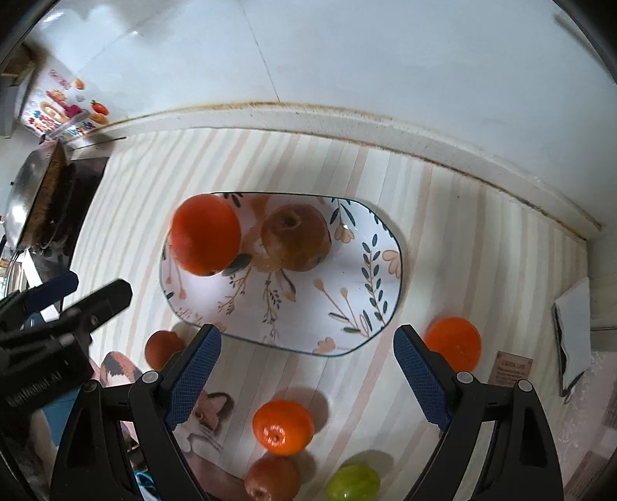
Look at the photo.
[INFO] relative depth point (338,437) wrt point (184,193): -115mm
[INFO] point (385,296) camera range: 222mm
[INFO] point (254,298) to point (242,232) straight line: 79mm
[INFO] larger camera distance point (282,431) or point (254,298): point (254,298)
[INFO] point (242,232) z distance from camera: 278mm
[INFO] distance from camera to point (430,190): 263mm
